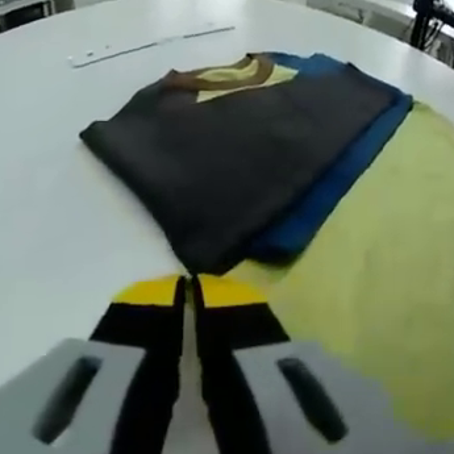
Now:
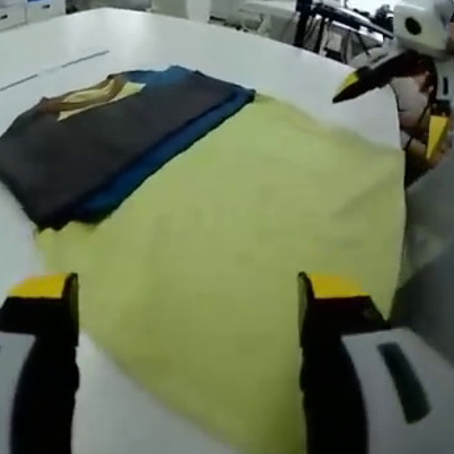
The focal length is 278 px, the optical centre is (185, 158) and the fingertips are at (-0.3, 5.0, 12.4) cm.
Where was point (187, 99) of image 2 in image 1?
[351, 97]
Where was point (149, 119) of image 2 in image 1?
[317, 116]
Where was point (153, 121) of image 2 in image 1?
[323, 120]
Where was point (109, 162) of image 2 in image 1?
[293, 168]
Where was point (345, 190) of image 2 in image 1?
out of view
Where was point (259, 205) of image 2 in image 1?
[452, 244]
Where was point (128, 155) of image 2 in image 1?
[315, 163]
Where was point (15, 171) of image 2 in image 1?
[141, 163]
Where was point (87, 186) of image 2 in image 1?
[276, 201]
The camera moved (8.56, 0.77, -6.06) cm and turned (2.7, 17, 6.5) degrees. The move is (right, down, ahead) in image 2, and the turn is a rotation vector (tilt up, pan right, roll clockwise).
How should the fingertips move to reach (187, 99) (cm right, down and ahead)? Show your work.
Match in image 1: (351, 97)
Lens distortion: too large to triangulate
Depth ≈ 35.9 cm
Right of the camera ≈ 0.3 cm
Down from the camera ≈ -7.8 cm
Offset = (right, down, depth) - fingertips = (0.3, -7.8, 35.9) - (-0.3, 5.0, 12.4) = (0.6, -12.8, 23.5) cm
If I closed now, would that point be between the fingertips? no
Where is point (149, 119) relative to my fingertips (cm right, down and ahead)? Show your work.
Match in image 1: (317, 116)
Lens distortion: too large to triangulate
Depth ≈ 31.2 cm
Right of the camera = (x - centre x) × depth / focal length = (149 - 185) × 31.2 / 278 = -4.0 cm
Down from the camera = (y - centre y) × depth / focal length = (119 - 158) × 31.2 / 278 = -4.4 cm
Offset = (right, down, depth) - fingertips = (-4.0, -4.4, 31.2) - (-0.3, 5.0, 12.4) = (-3.7, -9.4, 18.8) cm
If I closed now, would that point be between the fingertips? no
